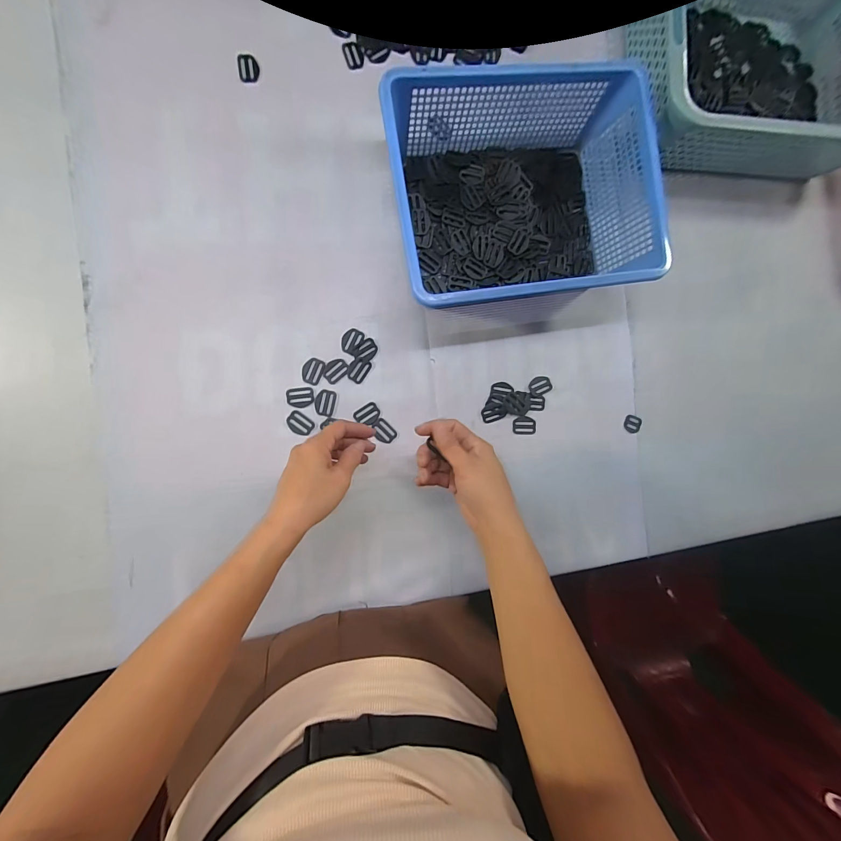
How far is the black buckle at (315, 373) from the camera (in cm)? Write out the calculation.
Edges: (318, 358), (307, 383)
True size ≈ 3.4 cm
Size in the image = sqrt((318 - 307)^2 + (383 - 358)^2) = 27 px
Focal length ≈ 360 px
Depth = focal length * true size / size in the image = 360 * 3.4 / 27 = 45.3 cm
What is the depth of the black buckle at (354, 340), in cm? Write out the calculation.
Edges: (357, 329), (345, 353)
True size ≈ 3.3 cm
Size in the image = sqrt((357 - 345)^2 + (353 - 329)^2) = 27 px
Depth = focal length * true size / size in the image = 360 * 3.3 / 27 = 44.0 cm
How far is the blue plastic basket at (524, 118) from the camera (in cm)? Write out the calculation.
Edges: (392, 184), (662, 184)
True size ≈ 32.3 cm
Size in the image = 662 - 392 = 270 px
Depth = focal length * true size / size in the image = 360 * 32.3 / 270 = 43.1 cm
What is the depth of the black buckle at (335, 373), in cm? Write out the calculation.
Edges: (335, 359), (335, 384)
True size ≈ 3.1 cm
Size in the image = 384 - 359 = 25 px
Depth = focal length * true size / size in the image = 360 * 3.1 / 25 = 44.6 cm
